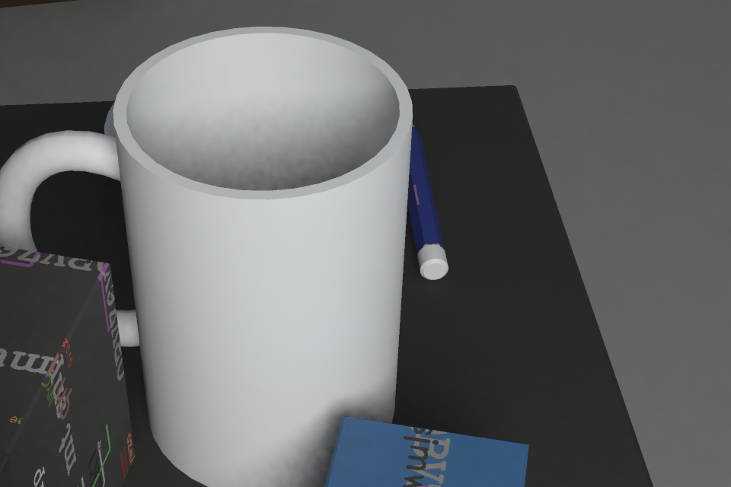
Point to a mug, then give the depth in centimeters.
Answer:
(251, 268), 29.9 centimeters

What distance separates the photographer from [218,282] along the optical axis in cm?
30.3

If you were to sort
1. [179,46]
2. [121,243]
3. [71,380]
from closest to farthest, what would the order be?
[71,380] < [179,46] < [121,243]

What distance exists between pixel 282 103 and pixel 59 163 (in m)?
0.061

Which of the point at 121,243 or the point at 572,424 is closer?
the point at 572,424

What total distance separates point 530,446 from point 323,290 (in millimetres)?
93

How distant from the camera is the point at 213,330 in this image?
314 mm

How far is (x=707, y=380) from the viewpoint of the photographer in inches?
61.46

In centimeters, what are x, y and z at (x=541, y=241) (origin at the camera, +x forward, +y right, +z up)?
(43.3, 5.7, 0.1)

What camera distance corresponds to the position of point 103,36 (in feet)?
6.836

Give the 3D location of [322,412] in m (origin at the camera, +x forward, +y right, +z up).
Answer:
(0.335, -0.011, -0.042)

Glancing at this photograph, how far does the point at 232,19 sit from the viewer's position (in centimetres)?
213.1

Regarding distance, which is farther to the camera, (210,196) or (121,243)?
(121,243)

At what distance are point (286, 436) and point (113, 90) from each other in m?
1.697

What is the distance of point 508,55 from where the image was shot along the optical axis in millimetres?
2073

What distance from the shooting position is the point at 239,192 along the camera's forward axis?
0.287 metres

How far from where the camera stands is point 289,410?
33.0cm

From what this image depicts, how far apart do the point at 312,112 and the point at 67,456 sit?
10.8 cm
